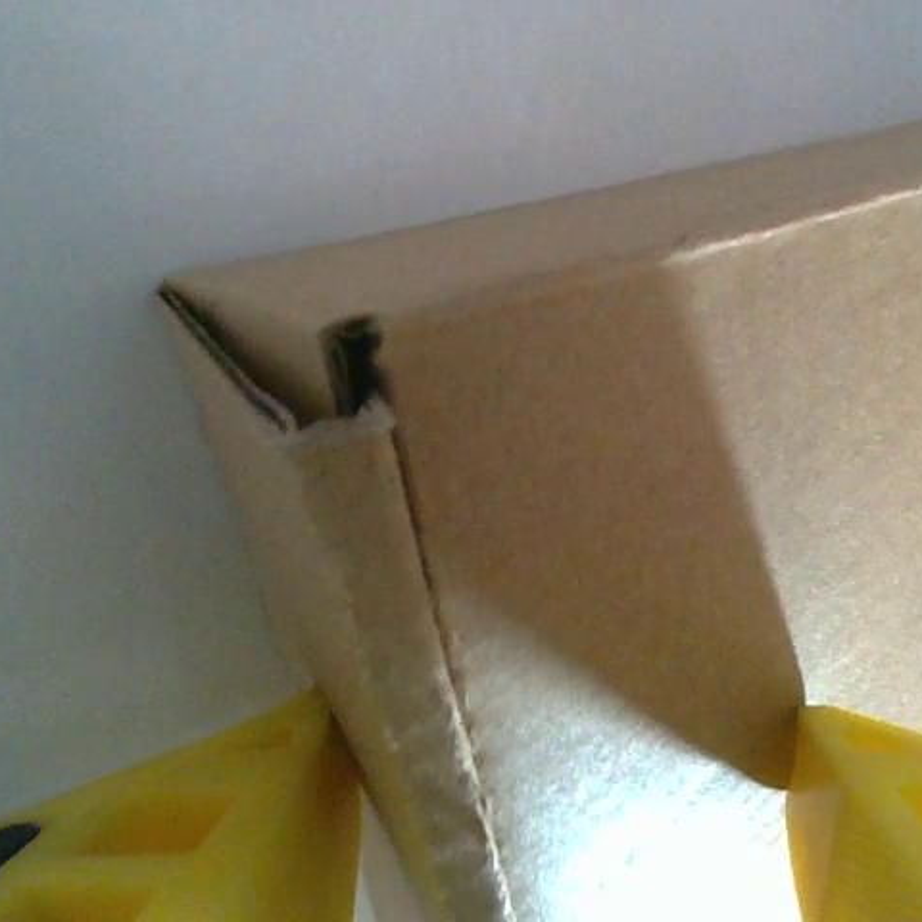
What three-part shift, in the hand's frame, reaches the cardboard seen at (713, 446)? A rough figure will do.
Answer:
Right: 13 millimetres / up: 42 millimetres / back: 5 millimetres
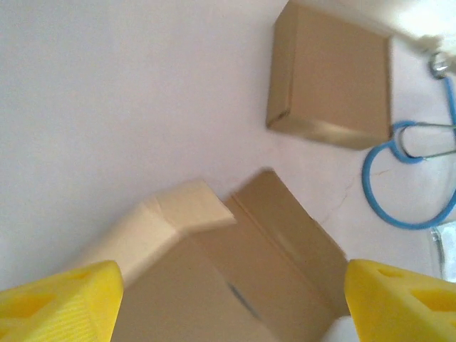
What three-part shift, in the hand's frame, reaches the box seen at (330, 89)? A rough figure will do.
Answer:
Right: 117 millimetres / up: 15 millimetres / forward: 272 millimetres
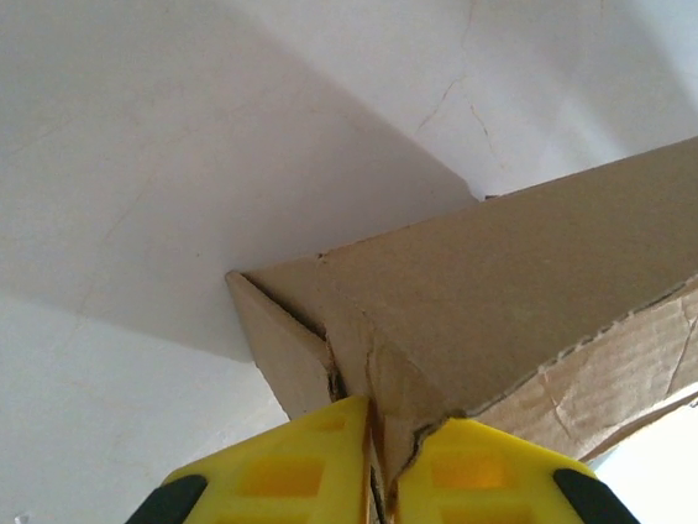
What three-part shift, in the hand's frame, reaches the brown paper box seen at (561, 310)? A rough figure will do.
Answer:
Right: 32 millimetres / up: 24 millimetres / forward: 2 millimetres
